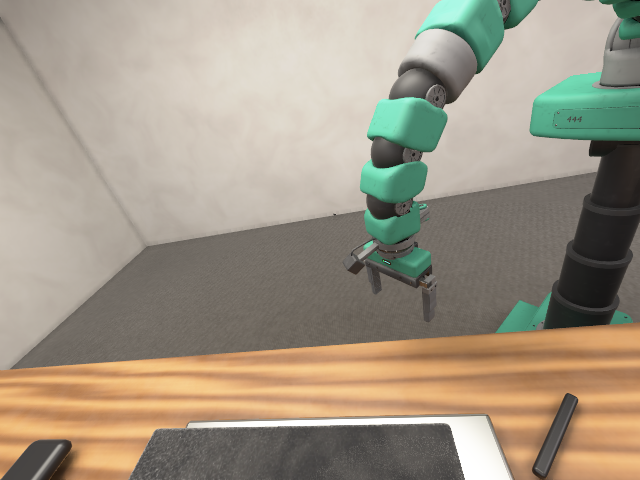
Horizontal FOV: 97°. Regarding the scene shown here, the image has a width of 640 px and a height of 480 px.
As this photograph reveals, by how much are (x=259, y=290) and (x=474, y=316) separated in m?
1.421

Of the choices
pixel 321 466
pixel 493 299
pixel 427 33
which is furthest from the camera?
pixel 493 299

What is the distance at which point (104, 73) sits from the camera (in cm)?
240.5

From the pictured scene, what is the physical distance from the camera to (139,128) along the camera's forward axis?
2626 millimetres

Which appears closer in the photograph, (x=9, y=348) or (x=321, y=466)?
(x=321, y=466)

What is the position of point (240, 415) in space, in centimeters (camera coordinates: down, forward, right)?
(33.5, 53.7, -15.2)

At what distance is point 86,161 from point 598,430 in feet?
12.301

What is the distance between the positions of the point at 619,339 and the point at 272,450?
2.056 ft

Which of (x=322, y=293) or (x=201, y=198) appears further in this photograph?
(x=201, y=198)

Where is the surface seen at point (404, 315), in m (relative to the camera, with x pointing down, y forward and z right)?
(0.431, 1.607, 0.483)

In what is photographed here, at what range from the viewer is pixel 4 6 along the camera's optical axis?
2.215m

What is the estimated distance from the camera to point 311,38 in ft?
7.042

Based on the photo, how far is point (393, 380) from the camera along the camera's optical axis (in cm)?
52.7

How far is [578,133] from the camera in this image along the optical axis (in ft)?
2.104

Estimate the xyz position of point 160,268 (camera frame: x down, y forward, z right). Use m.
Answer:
(0.283, 2.792, -1.583)

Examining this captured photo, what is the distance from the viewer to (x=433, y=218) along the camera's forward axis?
2.424m

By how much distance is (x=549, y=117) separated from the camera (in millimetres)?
677

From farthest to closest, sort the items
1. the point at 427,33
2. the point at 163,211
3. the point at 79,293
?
the point at 163,211 > the point at 79,293 > the point at 427,33

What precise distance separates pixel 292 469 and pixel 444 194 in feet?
8.881

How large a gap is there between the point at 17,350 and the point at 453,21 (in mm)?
3120

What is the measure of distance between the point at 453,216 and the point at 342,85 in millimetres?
1423

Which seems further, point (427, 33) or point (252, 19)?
point (252, 19)

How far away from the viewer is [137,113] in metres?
2.556
